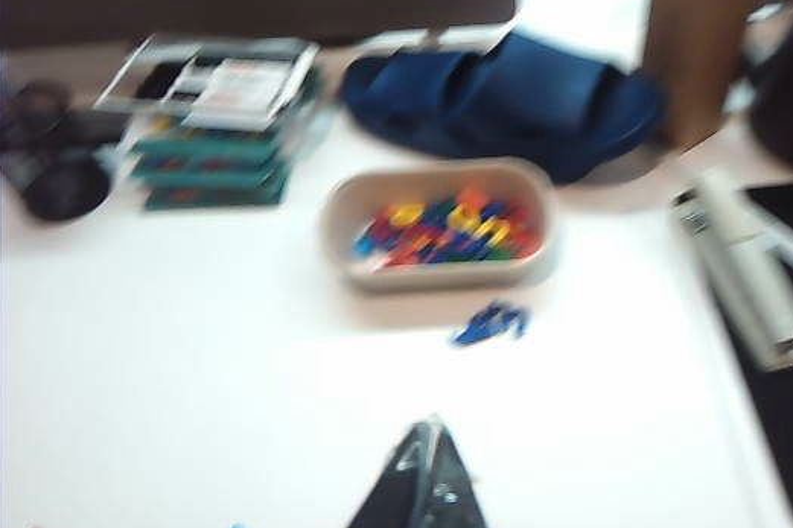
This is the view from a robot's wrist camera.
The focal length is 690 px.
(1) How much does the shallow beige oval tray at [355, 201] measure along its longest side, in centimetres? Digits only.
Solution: 18.9
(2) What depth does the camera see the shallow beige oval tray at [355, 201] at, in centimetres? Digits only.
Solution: 60.4
